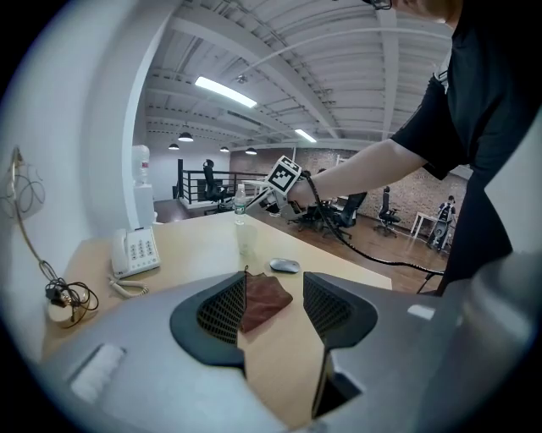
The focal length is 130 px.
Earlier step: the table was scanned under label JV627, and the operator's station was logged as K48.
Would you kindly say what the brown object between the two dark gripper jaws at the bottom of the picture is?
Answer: It looks like a folded piece of brown cloth.
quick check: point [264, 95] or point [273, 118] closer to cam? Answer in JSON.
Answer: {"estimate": "point [264, 95]"}
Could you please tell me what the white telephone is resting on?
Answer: The light wooden table
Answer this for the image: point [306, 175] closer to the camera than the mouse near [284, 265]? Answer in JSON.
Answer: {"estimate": true}
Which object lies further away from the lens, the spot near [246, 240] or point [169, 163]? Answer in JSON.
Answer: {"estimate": "point [169, 163]"}
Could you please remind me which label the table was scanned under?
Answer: The table was scanned under label JV627.
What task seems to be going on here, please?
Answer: A person seems to be using a hand-held gripper to handle a clear bottle on the table.
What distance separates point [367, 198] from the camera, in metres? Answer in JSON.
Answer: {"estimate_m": 3.89}
